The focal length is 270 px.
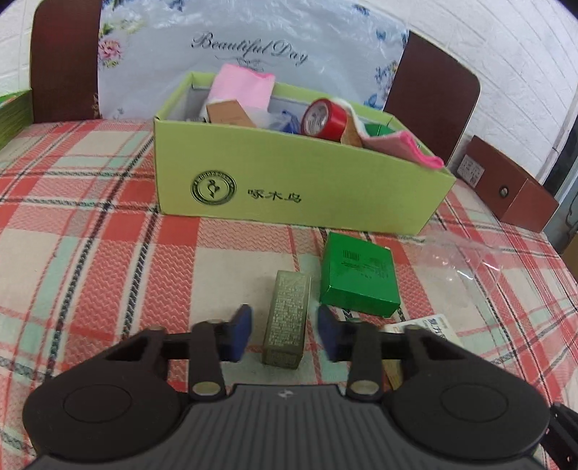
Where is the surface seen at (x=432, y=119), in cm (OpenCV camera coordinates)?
(29.3, -24.8, 43.1)

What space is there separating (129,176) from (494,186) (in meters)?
0.635

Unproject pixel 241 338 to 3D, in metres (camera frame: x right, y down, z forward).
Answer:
(-0.018, 0.040, 0.108)

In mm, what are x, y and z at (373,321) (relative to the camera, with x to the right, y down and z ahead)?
(69, 61, 196)

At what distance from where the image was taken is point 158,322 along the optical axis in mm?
155

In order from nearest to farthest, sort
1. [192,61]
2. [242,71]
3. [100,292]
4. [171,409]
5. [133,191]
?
[171,409] < [100,292] < [133,191] < [242,71] < [192,61]

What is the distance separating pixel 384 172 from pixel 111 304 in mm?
239

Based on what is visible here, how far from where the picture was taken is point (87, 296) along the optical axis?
14.9 cm

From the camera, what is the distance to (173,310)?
16.5cm

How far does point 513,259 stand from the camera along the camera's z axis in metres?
0.345

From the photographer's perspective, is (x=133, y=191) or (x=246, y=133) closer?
(x=246, y=133)

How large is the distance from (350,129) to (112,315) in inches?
9.99

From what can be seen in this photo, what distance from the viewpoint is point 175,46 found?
29.3 cm

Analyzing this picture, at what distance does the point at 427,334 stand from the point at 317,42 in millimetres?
415

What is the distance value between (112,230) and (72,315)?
8.4cm

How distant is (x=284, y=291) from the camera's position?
6.67 inches

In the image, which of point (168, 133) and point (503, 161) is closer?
point (168, 133)

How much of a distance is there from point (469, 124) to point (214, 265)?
2.017ft

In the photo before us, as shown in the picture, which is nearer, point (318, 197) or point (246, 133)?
point (246, 133)

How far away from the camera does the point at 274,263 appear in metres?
0.214

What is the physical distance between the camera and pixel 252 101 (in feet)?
0.881

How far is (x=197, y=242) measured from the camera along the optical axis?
21.0 centimetres

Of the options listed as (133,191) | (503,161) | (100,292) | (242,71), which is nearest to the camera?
(100,292)
